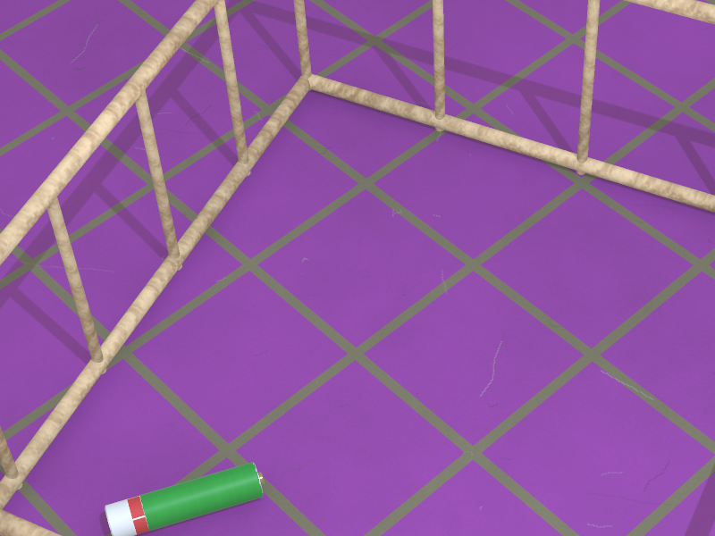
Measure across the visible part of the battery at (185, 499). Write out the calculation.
True span ≈ 4.5 cm
Opposite edges: (108, 523), (263, 477)
Span in pixels = √((263 − 108)² + (523 − 477)²) = 162 px
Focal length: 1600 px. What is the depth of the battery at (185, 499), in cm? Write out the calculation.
Depth = focal length × true span / span in pixels = 1600 × 4.5 / 162 = 44.4 cm
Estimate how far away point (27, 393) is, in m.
0.490
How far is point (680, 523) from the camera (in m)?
0.448
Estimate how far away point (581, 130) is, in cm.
52.2
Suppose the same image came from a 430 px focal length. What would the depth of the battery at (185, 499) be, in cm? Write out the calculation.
Depth = focal length × true span / span in pixels = 430 × 4.5 / 162 = 11.9 cm
